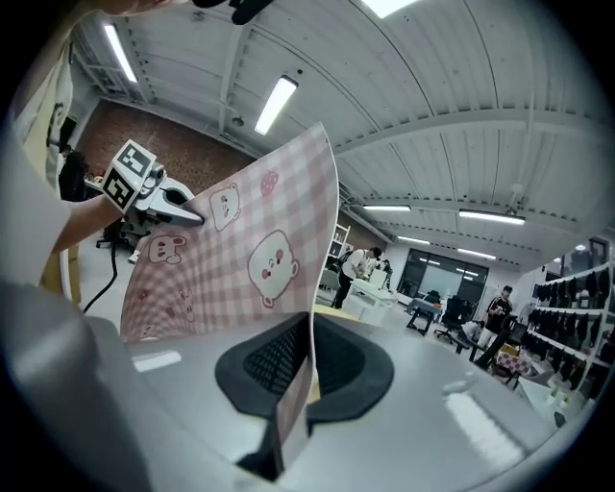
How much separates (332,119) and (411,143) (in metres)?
1.170

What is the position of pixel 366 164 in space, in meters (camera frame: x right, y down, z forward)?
(1.073, -1.453, 2.398)

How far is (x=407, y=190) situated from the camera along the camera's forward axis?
2.577 metres

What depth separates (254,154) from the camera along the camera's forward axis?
9.931 ft

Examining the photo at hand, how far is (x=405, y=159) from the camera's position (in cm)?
185.8

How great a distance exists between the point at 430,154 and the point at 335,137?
148.4 cm

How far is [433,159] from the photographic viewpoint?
1.566 metres

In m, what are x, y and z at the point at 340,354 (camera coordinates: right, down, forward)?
(0.021, 0.074, 0.082)

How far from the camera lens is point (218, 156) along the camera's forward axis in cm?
273.7

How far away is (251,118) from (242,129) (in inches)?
18.46

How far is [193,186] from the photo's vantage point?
2535 millimetres

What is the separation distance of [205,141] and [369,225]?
5199mm

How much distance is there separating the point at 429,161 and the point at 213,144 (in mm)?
4262

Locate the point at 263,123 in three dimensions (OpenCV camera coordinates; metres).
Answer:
(-0.648, -1.735, 1.704)

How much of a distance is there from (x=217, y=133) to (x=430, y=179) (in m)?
4.424

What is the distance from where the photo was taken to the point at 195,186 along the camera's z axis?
8.406ft

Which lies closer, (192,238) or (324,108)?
(192,238)

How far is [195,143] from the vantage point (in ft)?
7.806

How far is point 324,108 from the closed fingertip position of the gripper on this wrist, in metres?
2.397

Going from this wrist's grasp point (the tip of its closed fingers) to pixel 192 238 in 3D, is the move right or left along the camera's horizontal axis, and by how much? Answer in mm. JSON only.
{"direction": "left", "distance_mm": 212}

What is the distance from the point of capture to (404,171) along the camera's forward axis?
2141 millimetres
